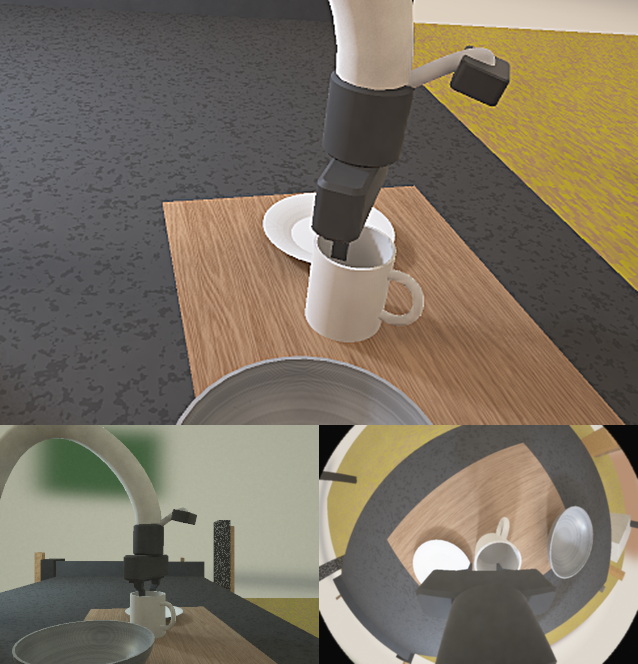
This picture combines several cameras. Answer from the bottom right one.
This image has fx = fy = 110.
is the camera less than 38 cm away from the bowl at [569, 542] Yep
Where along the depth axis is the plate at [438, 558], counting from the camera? 24.5 cm
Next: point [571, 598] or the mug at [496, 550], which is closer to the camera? The mug at [496, 550]
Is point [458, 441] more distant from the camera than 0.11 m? Yep
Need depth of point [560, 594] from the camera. 28.7 cm
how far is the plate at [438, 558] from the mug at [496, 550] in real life 14.1 cm
